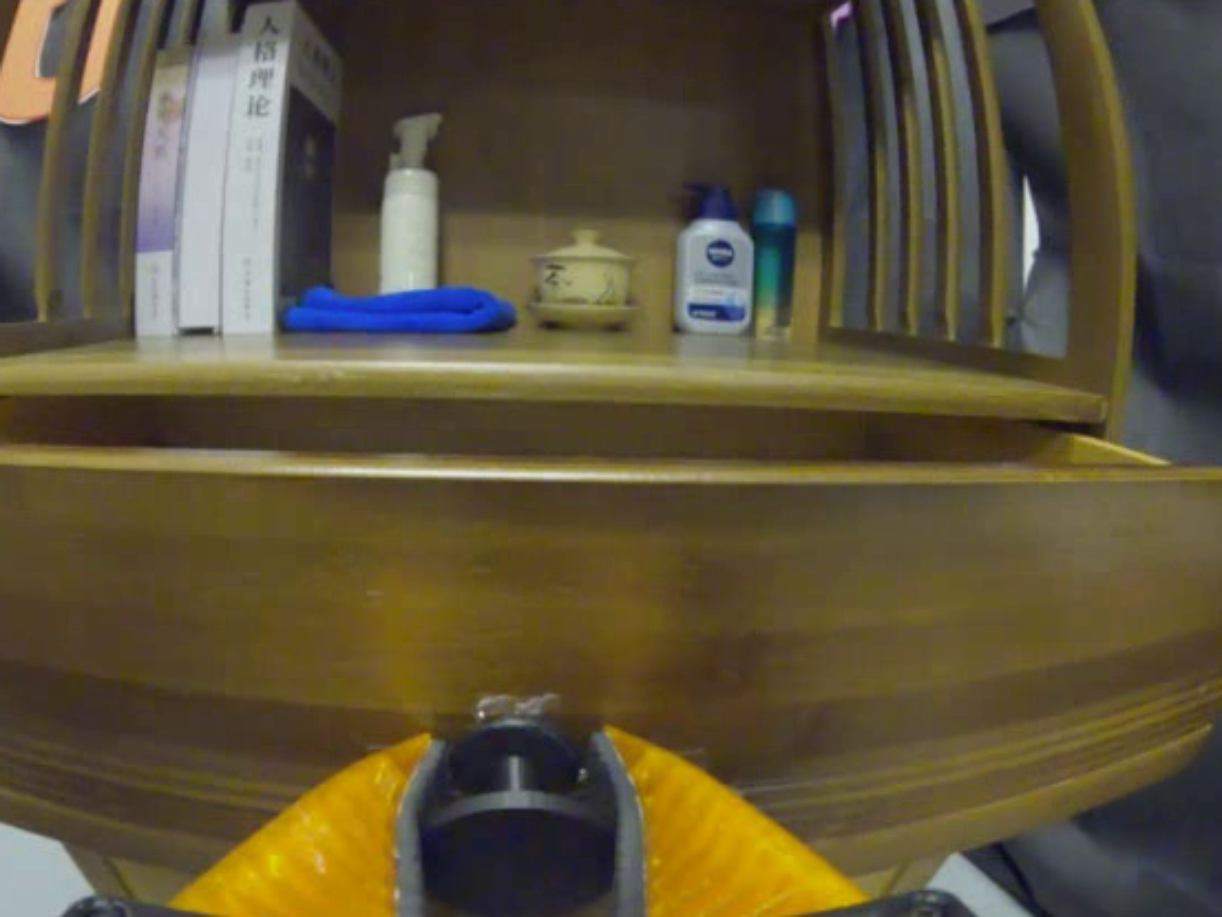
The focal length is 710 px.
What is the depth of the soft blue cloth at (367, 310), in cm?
45.8
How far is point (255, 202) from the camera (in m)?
0.398
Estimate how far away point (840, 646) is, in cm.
14.1
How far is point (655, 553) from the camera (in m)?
0.134
